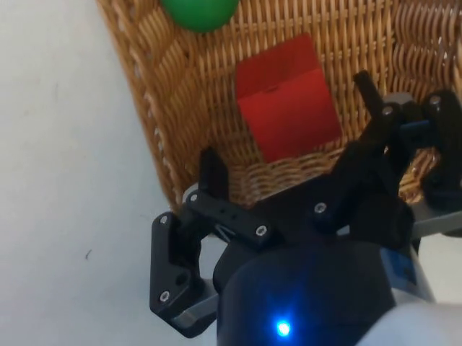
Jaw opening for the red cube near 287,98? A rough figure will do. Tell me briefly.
The red cube near 287,98 has a width of 50 millimeters.
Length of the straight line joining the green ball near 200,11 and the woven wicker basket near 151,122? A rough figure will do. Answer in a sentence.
The Euclidean distance from the green ball near 200,11 to the woven wicker basket near 151,122 measures 69 millimeters.
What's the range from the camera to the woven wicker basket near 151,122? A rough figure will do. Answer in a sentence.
The woven wicker basket near 151,122 appears at a camera distance of 259 millimeters.
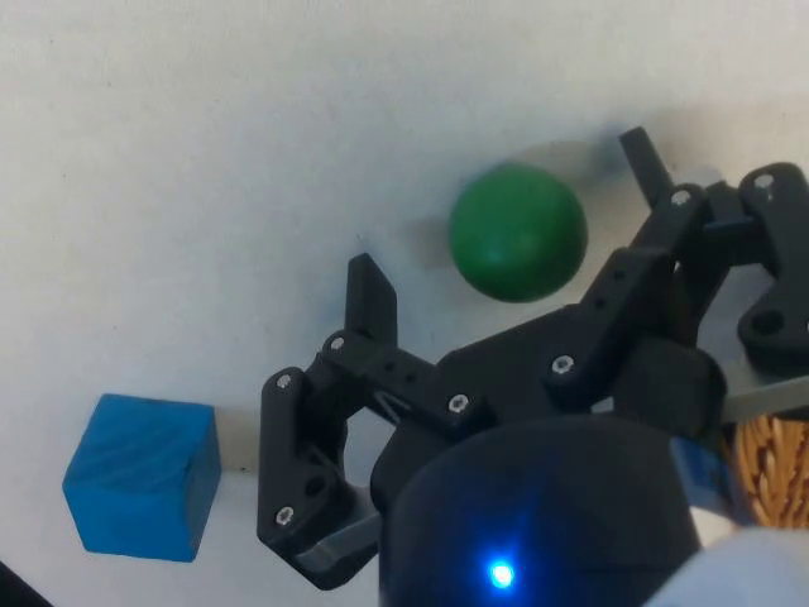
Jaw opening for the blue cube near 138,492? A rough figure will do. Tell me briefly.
The blue cube near 138,492 has a width of 68 millimeters.
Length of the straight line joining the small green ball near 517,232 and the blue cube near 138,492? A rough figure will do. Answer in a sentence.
The Euclidean distance from the small green ball near 517,232 to the blue cube near 138,492 measures 190 millimeters.
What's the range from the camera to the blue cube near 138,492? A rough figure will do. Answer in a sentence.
The blue cube near 138,492 appears at a camera distance of 309 millimeters.
